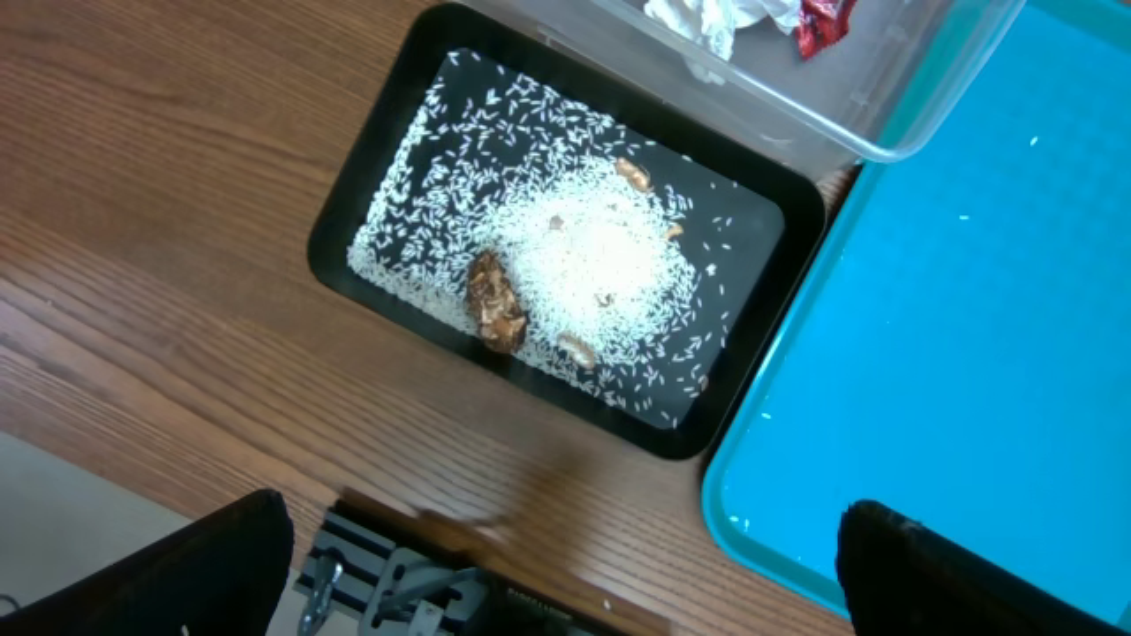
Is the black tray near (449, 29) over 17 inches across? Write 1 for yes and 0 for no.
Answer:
0
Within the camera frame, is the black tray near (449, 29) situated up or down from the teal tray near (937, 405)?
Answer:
up
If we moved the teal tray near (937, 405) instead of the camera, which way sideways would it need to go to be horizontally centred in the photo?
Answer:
left
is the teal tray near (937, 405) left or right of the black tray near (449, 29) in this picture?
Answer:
right
